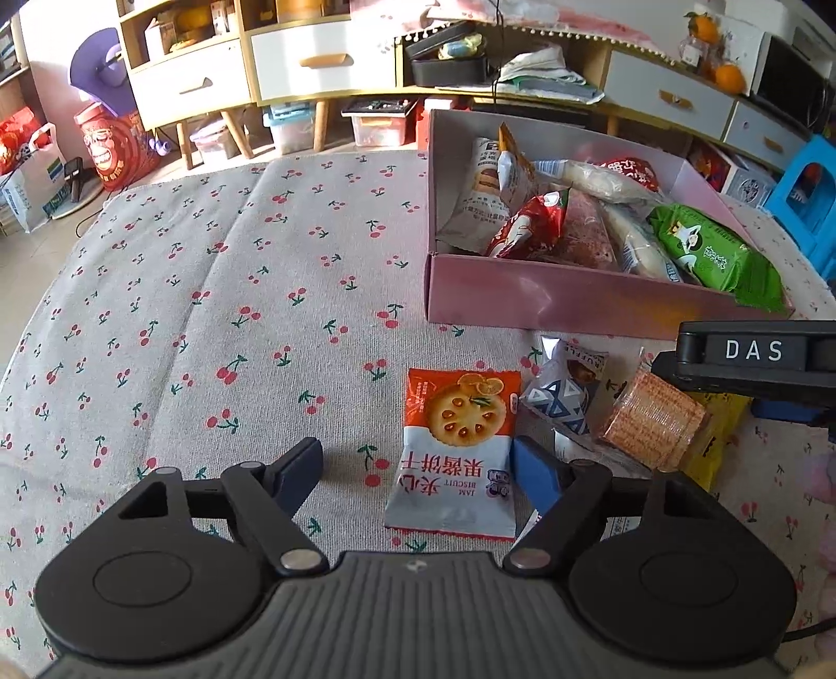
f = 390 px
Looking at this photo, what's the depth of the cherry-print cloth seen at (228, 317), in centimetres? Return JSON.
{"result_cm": 20}
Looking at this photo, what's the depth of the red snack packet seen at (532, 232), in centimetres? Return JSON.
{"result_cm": 17}
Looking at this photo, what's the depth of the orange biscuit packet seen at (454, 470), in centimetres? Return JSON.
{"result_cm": 14}
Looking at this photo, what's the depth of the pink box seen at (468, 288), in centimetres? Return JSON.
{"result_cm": 17}
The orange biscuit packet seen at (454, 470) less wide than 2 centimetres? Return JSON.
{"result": false}
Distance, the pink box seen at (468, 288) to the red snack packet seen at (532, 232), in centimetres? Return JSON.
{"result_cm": 4}
